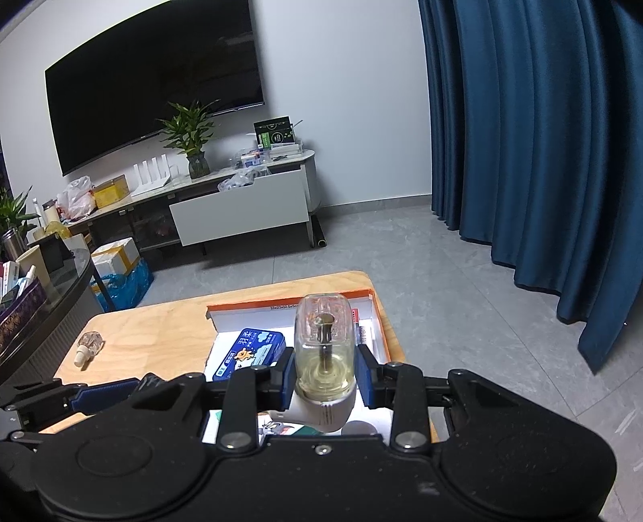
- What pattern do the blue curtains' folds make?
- Vertical pleats
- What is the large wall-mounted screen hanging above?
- It is hanging above a long, low cabinet with plants and other items on it.
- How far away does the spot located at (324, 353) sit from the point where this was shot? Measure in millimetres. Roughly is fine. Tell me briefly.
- The spot located at (324, 353) sits about 123 mm away.
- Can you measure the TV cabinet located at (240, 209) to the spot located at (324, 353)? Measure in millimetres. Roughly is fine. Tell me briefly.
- Straight line: 1190 mm.
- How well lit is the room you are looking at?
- Brightly and evenly lit
